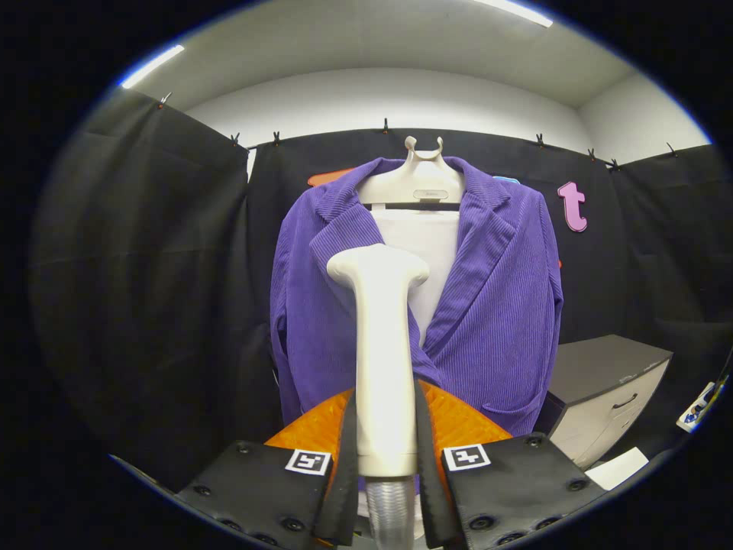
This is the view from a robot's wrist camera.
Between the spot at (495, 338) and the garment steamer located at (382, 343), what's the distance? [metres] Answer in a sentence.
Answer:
The distance is about 0.240 m.
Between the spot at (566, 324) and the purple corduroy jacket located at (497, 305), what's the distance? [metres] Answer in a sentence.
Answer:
The distance is about 1.014 m.
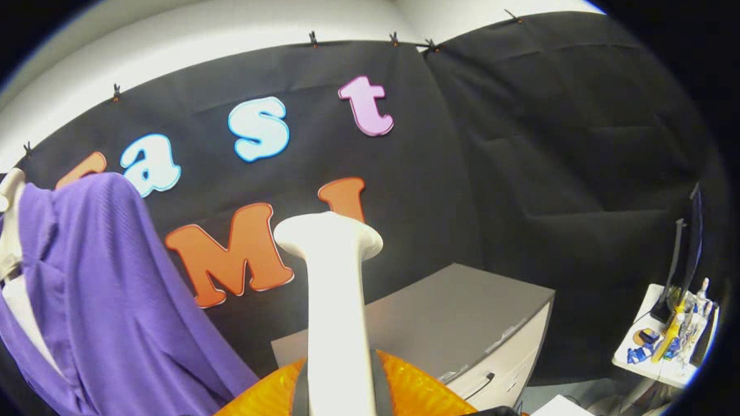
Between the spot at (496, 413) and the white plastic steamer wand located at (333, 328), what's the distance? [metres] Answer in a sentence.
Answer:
The distance is about 0.086 m.
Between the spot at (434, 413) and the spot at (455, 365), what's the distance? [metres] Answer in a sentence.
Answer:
The distance is about 0.355 m.
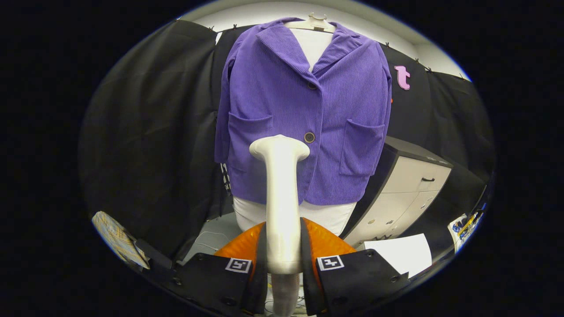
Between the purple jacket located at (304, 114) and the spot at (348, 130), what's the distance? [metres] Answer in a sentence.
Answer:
The distance is about 0.106 m.
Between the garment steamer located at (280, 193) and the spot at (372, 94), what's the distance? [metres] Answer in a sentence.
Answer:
The distance is about 0.336 m.
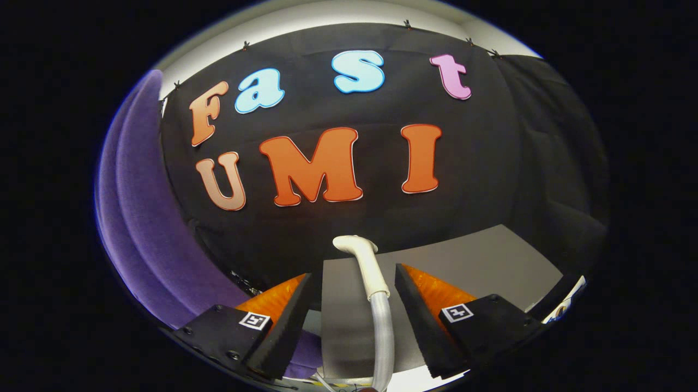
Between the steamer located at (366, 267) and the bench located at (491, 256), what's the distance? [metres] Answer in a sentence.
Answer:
The distance is about 0.318 m.
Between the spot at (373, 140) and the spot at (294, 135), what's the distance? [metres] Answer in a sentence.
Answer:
The distance is about 0.298 m.
